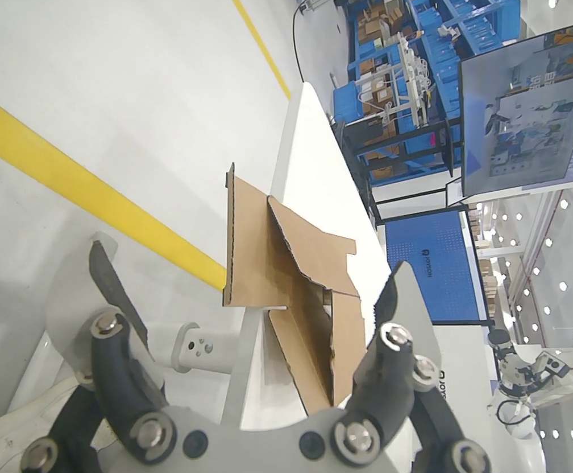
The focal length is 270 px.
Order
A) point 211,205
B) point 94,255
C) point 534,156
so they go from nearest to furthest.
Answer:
1. point 94,255
2. point 211,205
3. point 534,156

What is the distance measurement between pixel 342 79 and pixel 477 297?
3143mm

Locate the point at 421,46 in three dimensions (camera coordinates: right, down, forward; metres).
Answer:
(1.747, -2.449, 3.706)

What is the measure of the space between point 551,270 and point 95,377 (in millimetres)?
6108

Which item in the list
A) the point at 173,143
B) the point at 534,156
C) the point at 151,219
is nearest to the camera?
the point at 151,219

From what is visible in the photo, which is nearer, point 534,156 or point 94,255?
point 94,255

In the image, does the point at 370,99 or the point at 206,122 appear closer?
the point at 206,122

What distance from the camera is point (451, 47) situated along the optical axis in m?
3.402

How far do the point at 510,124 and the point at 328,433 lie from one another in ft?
9.267

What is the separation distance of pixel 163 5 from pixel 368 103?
2498 mm

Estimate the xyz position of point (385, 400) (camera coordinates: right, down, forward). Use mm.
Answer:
(25, 42, 68)

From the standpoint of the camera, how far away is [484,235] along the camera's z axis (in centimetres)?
474.8

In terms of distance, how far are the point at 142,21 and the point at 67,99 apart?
18.71 inches

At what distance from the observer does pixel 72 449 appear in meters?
0.058

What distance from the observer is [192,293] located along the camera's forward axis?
34.62 inches

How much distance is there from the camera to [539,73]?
1.862m

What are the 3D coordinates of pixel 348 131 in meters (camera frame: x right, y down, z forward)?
(0.543, -0.926, 2.524)

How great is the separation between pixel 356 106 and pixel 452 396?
10.206 ft

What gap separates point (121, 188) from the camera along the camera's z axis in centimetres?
72.6

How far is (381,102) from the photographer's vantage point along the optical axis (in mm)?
3079

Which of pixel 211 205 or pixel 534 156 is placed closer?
pixel 211 205

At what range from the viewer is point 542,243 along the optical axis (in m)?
4.572

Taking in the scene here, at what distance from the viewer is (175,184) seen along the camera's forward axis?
2.976ft
